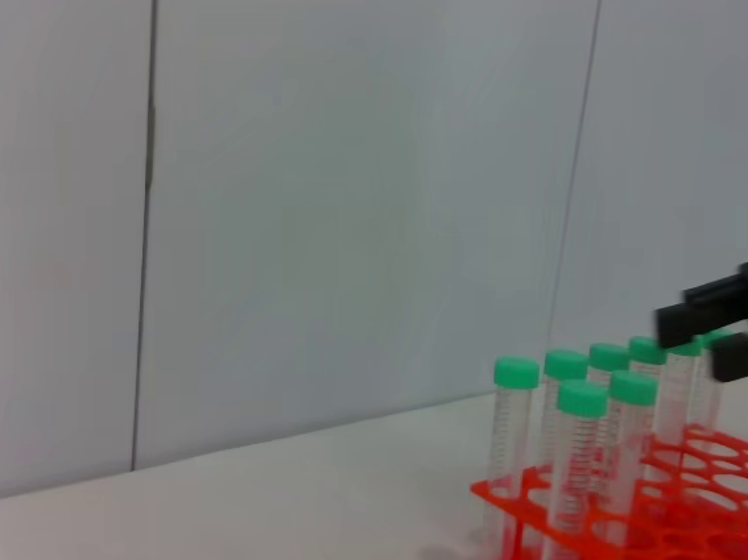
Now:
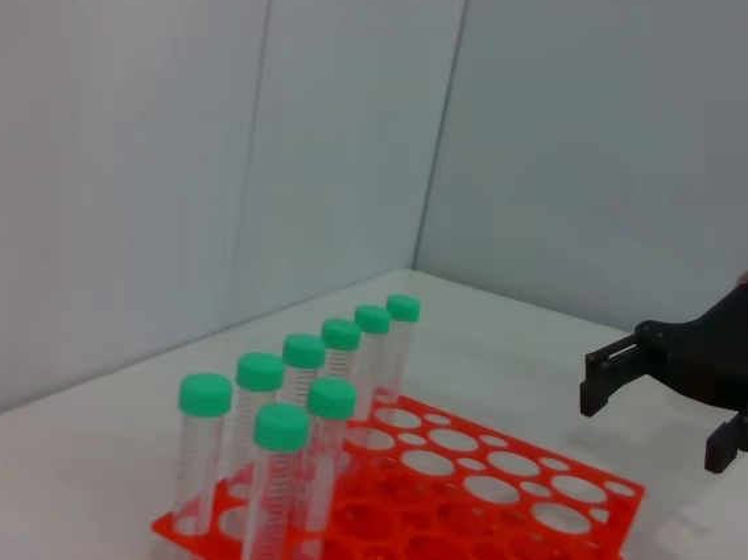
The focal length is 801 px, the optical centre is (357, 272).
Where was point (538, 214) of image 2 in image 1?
out of view
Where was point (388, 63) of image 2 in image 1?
[711, 134]
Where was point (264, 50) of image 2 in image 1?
[582, 123]
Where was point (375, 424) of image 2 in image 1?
[687, 450]
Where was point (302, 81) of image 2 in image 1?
[619, 150]
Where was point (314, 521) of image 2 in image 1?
[618, 505]
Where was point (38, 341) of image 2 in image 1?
[381, 366]
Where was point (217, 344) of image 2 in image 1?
[533, 393]
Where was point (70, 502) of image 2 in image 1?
[403, 489]
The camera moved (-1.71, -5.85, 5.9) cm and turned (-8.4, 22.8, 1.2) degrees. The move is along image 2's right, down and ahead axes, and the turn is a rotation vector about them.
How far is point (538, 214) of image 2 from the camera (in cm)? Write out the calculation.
In image 1: out of view, so can't triangulate
Depth ~ 92.2 cm
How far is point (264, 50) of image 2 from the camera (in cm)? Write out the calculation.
In image 1: (582, 123)
Lens distortion: small
Without the rotation = (582, 123) rotated by (8.4, -22.8, -1.2) degrees = (254, 1)
Parallax in y = 1 - 50 = -49 px
Pixels from centre = 1 - 272 = -271 px
Depth = (focal length * move down - pixels from centre * move ahead) / parallax = (801 * (-5.85) - (-271) * 5.9) / (-49) = (-4685.85 - (-1598.9)) / (-49) = -3086.95 / (-49) = 63.0 cm
